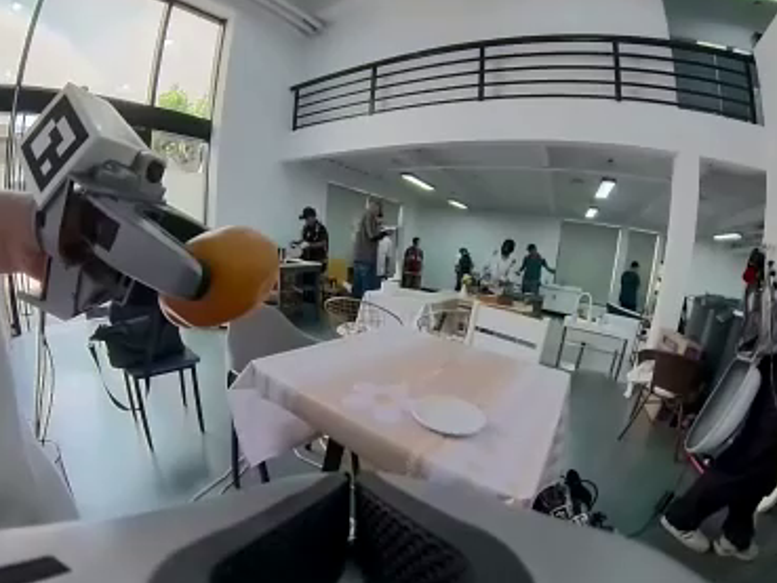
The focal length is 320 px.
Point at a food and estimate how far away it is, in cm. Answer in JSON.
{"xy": [226, 274], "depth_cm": 18.7}
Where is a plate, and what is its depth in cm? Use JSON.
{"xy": [447, 417], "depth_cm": 60.6}
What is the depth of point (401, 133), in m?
3.694
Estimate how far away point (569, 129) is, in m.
2.623
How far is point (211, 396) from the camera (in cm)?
203.4
